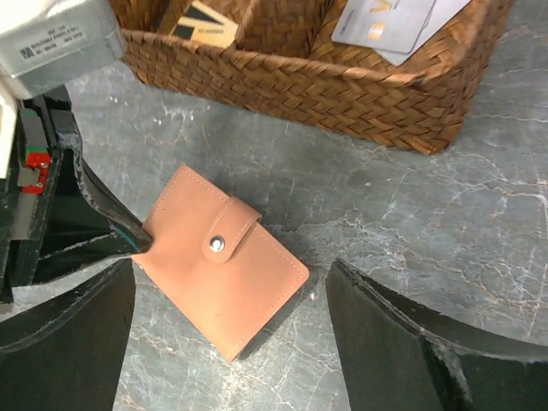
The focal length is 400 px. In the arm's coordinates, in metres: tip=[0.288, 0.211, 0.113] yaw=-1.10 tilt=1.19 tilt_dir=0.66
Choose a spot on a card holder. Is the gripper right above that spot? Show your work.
Card holder: at (215, 261)
Where the gripper would land: (298, 286)
Error right in the image ≈ -0.048 m
Error up in the image ≈ 0.016 m
Image right, in the arm's axes = (cos(yaw), sin(yaw)) = (cos(-1.10), sin(-1.10)) = (0.454, -0.891)
Image up, in the arm's axes = (-sin(yaw), cos(yaw)) = (0.891, 0.454)
Move = error right × image right + error up × image up = -0.048 × (0.454, -0.891) + 0.016 × (0.891, 0.454) = (-0.008, 0.050) m
New position = tip + move = (0.288, 0.211) + (-0.008, 0.050) = (0.280, 0.261) m
Distance to move = √((-0.008)² + 0.050²) = 0.051 m
Lined up (within 0.02 m)? 0.051 ≥ 0.02, so no
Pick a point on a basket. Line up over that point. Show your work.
Basket: at (297, 77)
Where the gripper would land: (298, 286)
Error right in the image ≈ 0.019 m
Error up in the image ≈ 0.100 m
Image right, in the arm's axes = (cos(yaw), sin(yaw)) = (cos(-1.10), sin(-1.10)) = (0.454, -0.891)
Image up, in the arm's axes = (-sin(yaw), cos(yaw)) = (0.891, 0.454)
Move = error right × image right + error up × image up = 0.019 × (0.454, -0.891) + 0.100 × (0.891, 0.454) = (0.098, 0.028) m
New position = tip + move = (0.288, 0.211) + (0.098, 0.028) = (0.386, 0.239) m
Distance to move = √(0.098² + 0.028²) = 0.102 m
Lined up before the move (within 0.02 m)? 0.102 ≥ 0.02, so no
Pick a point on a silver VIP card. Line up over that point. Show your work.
Silver VIP card: at (380, 23)
Where the gripper would land: (298, 286)
Error right in the image ≈ 0.059 m
Error up in the image ≈ 0.165 m
Image right, in the arm's axes = (cos(yaw), sin(yaw)) = (cos(-1.10), sin(-1.10)) = (0.454, -0.891)
Image up, in the arm's axes = (-sin(yaw), cos(yaw)) = (0.891, 0.454)
Move = error right × image right + error up × image up = 0.059 × (0.454, -0.891) + 0.165 × (0.891, 0.454) = (0.174, 0.022) m
New position = tip + move = (0.288, 0.211) + (0.174, 0.022) = (0.462, 0.233) m
Distance to move = √(0.174² + 0.022²) = 0.175 m
Lined up before the move (within 0.02 m)? 0.175 ≥ 0.02, so no
